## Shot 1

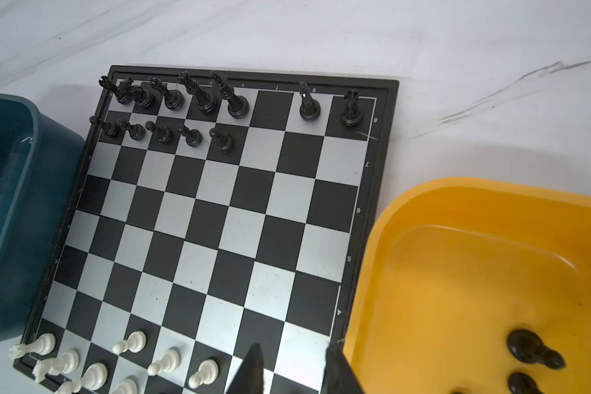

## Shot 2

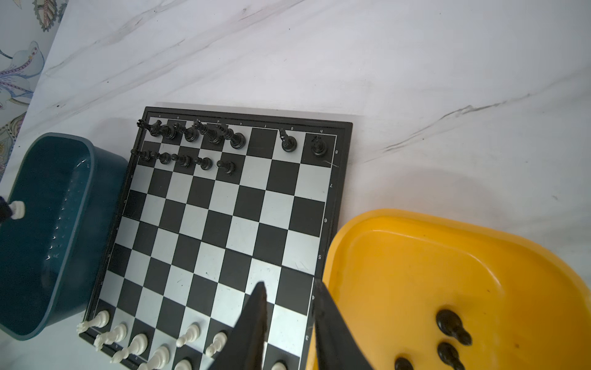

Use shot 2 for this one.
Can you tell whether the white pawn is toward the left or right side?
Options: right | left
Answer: left
